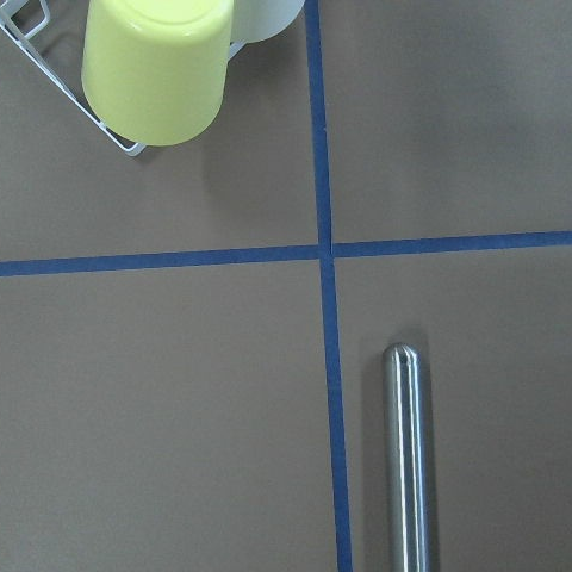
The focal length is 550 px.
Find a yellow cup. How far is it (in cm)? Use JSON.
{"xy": [155, 60], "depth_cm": 23.4}
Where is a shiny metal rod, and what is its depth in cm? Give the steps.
Position in the image: (404, 392)
Edges: (389, 458), (426, 457)
Apparent size = √((426 - 389)² + (458 - 457)²) = 37 px
Actual size ≈ 2.4 cm
Depth = focal length · actual size / apparent size = 550 · 2.4 / 37 = 35.7 cm
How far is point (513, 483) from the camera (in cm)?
37.2
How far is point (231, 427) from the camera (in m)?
0.37
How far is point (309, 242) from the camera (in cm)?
37.6
